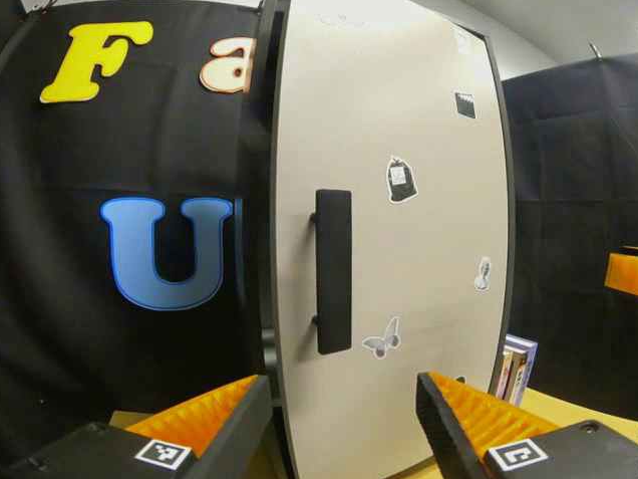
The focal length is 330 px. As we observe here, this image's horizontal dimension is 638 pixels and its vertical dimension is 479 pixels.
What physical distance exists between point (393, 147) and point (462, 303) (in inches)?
9.06

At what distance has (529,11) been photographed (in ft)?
4.79

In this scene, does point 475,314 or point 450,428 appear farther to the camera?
point 475,314

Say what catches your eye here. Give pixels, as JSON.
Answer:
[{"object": "handle", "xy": [333, 271]}]

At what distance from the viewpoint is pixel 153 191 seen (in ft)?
2.27

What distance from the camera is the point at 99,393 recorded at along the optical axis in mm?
624

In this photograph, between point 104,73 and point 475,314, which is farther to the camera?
point 104,73

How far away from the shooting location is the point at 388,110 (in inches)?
11.76

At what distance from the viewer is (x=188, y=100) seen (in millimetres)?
724

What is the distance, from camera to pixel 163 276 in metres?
0.71

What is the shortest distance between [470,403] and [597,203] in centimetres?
129.1

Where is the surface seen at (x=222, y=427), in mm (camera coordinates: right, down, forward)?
(-39, 83, 102)

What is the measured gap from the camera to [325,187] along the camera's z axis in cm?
27.1

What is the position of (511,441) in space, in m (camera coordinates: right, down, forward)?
(0.065, 0.082, 0.076)

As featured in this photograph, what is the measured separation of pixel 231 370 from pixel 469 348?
2.053 feet

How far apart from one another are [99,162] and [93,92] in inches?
8.81

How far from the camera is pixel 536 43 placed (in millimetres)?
1856

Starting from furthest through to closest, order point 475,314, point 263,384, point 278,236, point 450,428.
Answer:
point 475,314, point 278,236, point 263,384, point 450,428
